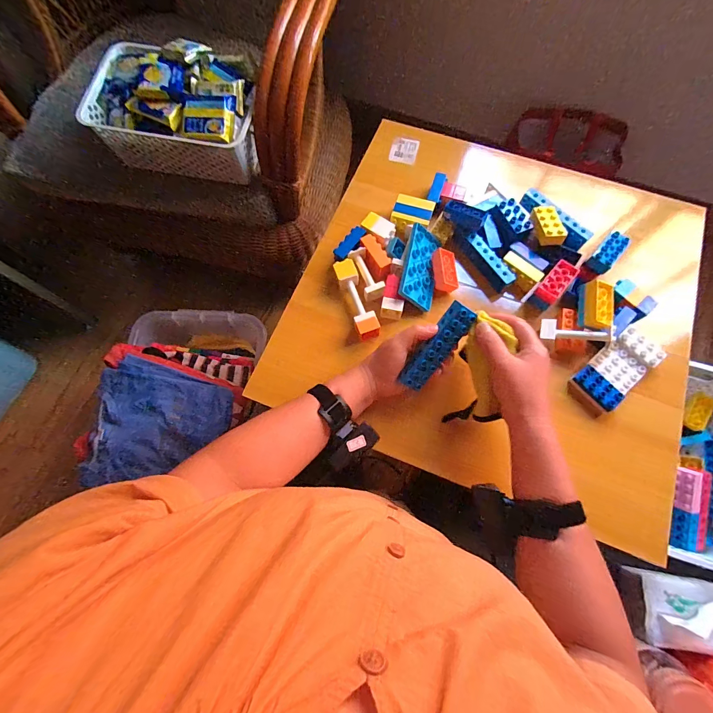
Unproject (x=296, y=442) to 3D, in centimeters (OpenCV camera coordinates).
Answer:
(-7.2, 10.2, 41.8)

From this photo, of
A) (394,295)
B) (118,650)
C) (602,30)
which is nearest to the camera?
(118,650)

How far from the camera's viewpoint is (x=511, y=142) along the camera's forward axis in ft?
3.644

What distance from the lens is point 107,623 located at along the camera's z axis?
16.6 cm

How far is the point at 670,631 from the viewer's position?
20.11 inches

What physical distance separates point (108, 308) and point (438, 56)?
1.264 m

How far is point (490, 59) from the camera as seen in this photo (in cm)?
102.0

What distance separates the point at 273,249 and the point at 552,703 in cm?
85.1

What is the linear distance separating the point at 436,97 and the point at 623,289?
0.933m

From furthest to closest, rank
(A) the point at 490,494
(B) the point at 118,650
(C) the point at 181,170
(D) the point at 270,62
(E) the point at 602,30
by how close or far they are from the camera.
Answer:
(E) the point at 602,30, (C) the point at 181,170, (D) the point at 270,62, (A) the point at 490,494, (B) the point at 118,650

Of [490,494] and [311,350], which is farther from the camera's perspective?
[311,350]

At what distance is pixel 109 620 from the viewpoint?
16.7 cm

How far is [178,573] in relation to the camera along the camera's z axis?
0.649 feet

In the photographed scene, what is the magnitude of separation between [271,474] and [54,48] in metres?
1.227

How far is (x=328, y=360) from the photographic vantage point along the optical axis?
555mm

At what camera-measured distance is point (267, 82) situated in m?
0.611

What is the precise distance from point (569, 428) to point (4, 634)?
1.916 feet

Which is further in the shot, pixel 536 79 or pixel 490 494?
pixel 536 79

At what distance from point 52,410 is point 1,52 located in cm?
88.7

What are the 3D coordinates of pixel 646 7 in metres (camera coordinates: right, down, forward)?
(0.725, -0.871, 0.873)

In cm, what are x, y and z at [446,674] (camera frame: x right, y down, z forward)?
(4.5, 15.8, 17.4)

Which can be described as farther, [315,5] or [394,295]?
[315,5]

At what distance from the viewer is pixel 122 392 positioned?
2.199ft
